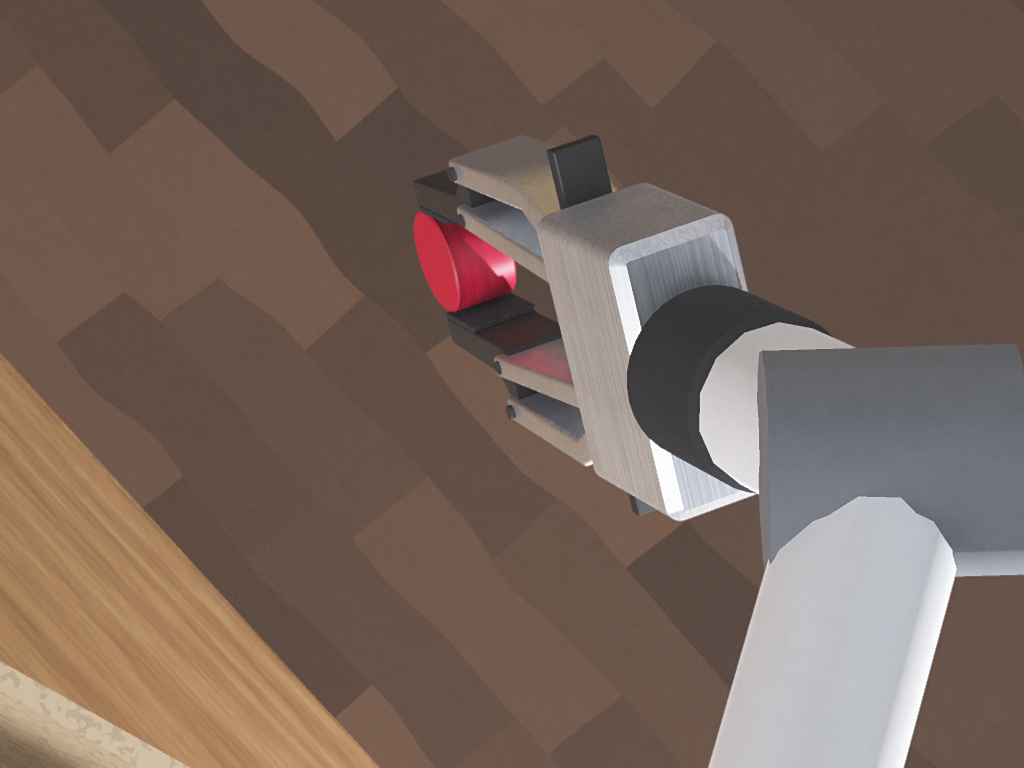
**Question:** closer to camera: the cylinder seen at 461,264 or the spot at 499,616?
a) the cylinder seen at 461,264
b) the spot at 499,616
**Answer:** a)

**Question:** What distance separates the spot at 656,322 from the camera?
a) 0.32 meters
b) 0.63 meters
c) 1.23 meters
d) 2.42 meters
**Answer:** c)

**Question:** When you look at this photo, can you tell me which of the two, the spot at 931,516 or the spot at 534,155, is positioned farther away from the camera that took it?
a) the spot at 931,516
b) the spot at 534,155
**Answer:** b)

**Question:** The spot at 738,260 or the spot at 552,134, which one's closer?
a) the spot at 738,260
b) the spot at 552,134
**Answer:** a)

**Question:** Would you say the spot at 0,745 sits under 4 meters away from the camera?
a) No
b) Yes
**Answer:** b)

